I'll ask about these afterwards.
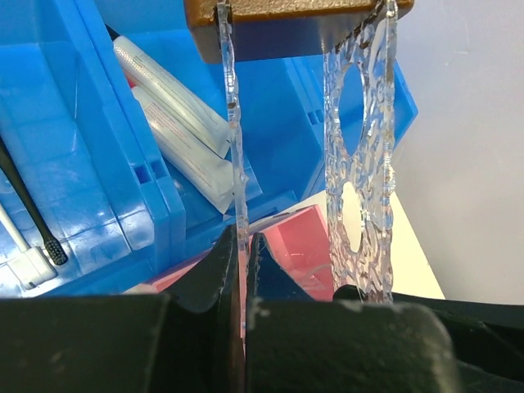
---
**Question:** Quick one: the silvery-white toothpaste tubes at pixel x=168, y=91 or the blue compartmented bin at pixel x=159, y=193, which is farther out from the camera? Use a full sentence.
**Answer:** Seen from the camera, of the blue compartmented bin at pixel x=159, y=193 and the silvery-white toothpaste tubes at pixel x=168, y=91 the further one is the silvery-white toothpaste tubes.

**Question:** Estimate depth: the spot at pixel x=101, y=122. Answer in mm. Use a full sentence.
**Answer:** The range from the camera to the spot at pixel x=101, y=122 is 210mm.

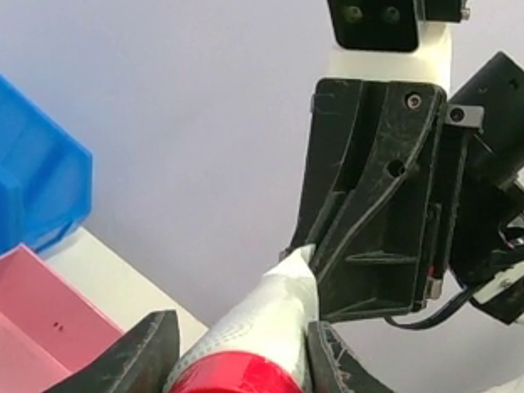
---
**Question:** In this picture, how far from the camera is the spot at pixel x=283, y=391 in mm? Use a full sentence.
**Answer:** The camera sees the spot at pixel x=283, y=391 at a depth of 96mm.

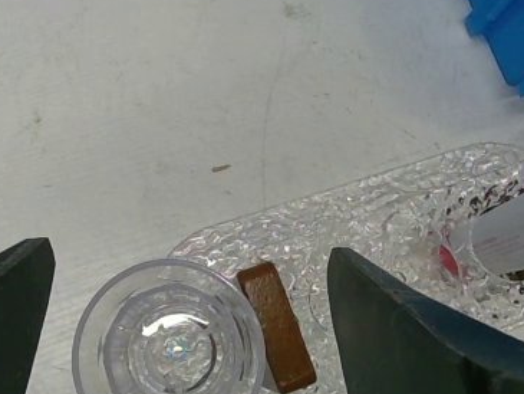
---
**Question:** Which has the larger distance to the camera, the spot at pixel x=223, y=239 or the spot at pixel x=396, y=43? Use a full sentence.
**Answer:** Of the spot at pixel x=223, y=239 and the spot at pixel x=396, y=43, the one with the larger depth is the spot at pixel x=396, y=43.

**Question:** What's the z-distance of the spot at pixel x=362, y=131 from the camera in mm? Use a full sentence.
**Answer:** Along the camera's viewing axis, the spot at pixel x=362, y=131 is 385mm out.

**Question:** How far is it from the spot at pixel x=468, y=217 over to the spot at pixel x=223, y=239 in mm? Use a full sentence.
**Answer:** Taking depth into account, the spot at pixel x=468, y=217 and the spot at pixel x=223, y=239 are 159mm apart.

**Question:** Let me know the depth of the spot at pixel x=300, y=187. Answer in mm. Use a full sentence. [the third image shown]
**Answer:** Seen from the camera, the spot at pixel x=300, y=187 lies at a depth of 368mm.

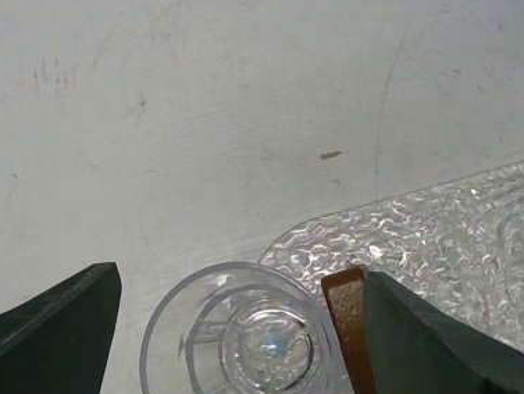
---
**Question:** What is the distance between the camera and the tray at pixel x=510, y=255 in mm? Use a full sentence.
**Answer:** In camera coordinates, the tray at pixel x=510, y=255 has a depth of 298mm.

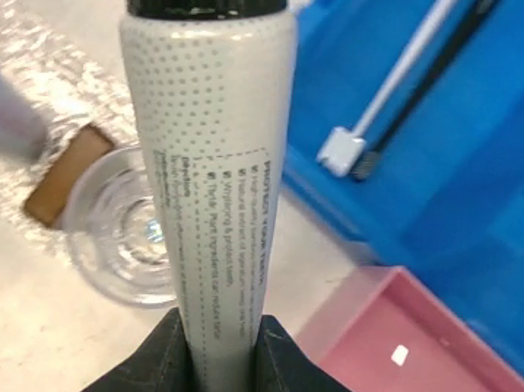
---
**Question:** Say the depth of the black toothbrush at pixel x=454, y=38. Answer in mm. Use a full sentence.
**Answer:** The black toothbrush at pixel x=454, y=38 is at a depth of 406mm.

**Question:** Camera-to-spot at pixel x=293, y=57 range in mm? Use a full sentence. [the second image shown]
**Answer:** The spot at pixel x=293, y=57 appears at a camera distance of 770mm.

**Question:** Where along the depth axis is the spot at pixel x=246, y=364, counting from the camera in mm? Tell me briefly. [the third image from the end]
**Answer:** The spot at pixel x=246, y=364 sits 249mm from the camera.

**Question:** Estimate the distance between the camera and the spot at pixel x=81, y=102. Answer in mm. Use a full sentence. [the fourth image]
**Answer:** The image puts the spot at pixel x=81, y=102 at a depth of 355mm.

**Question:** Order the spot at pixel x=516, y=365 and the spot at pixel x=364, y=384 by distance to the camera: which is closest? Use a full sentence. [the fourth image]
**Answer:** Depth-wise, of the spot at pixel x=516, y=365 and the spot at pixel x=364, y=384, the nearer is the spot at pixel x=516, y=365.

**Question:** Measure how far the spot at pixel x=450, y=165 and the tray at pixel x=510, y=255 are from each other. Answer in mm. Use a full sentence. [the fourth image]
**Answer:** The direct distance between the spot at pixel x=450, y=165 and the tray at pixel x=510, y=255 works out to 60mm.

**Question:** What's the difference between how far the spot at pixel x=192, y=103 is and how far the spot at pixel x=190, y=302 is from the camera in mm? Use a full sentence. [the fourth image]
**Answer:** The camera's distance to the spot at pixel x=192, y=103 is greater than its distance to the spot at pixel x=190, y=302 by 117mm.

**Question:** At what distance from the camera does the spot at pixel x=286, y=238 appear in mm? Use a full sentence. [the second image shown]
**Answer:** The distance between the lens and the spot at pixel x=286, y=238 is 833mm.

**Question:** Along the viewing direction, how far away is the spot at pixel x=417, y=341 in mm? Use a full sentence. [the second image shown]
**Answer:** From where the picture was taken, the spot at pixel x=417, y=341 is about 847mm away.

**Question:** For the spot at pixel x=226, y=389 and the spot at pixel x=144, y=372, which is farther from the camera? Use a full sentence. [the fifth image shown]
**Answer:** For the spot at pixel x=226, y=389 versus the spot at pixel x=144, y=372, the deeper object is the spot at pixel x=226, y=389.

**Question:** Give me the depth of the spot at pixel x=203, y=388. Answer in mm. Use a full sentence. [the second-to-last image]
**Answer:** The distance between the lens and the spot at pixel x=203, y=388 is 248mm.

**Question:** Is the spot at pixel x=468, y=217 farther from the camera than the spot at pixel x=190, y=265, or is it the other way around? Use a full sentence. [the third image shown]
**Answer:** Between the spot at pixel x=468, y=217 and the spot at pixel x=190, y=265, the object deeper in the scene is the spot at pixel x=468, y=217.

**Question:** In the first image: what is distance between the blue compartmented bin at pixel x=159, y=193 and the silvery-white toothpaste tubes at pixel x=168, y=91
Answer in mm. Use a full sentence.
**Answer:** The 3D distance between the blue compartmented bin at pixel x=159, y=193 and the silvery-white toothpaste tubes at pixel x=168, y=91 comes to 141mm.

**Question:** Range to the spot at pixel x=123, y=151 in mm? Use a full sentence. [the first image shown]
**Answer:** Seen from the camera, the spot at pixel x=123, y=151 lies at a depth of 196mm.

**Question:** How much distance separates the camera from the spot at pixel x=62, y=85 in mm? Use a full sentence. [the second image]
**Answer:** The estimated depth of the spot at pixel x=62, y=85 from the camera is 826mm.

